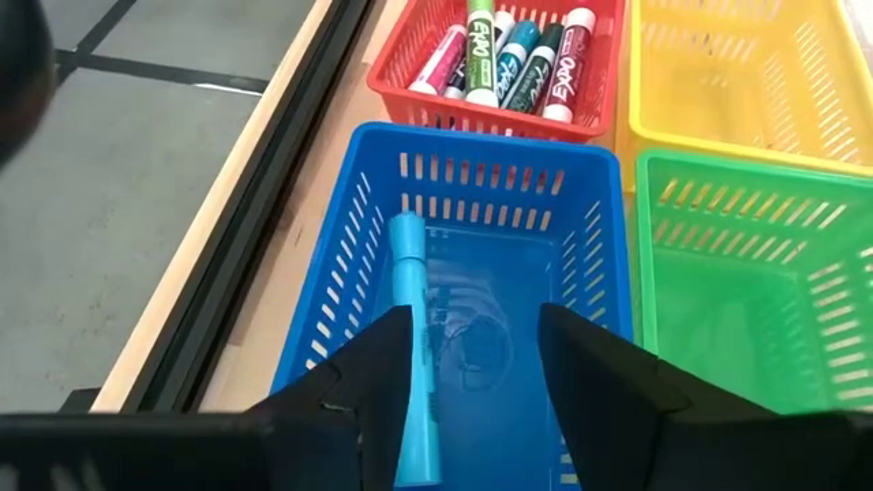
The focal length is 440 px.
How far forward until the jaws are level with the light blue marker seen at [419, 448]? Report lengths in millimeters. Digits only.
35

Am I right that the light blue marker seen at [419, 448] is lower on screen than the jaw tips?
yes

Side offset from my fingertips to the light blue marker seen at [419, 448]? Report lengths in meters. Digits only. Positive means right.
-0.018

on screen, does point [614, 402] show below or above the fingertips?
below

